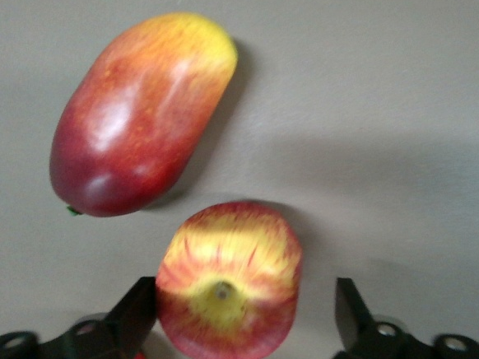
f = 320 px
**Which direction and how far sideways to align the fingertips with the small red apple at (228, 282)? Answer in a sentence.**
The left/right gap between the gripper fingers and the small red apple at (228, 282) measures 5 mm left.

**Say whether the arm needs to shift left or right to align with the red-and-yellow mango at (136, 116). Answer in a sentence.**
The lateral correction needed for the red-and-yellow mango at (136, 116) is to the left.

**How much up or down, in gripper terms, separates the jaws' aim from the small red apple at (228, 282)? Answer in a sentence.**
In gripper coordinates, the vertical delta from the gripper's pointing axis to the small red apple at (228, 282) is 21 mm up.

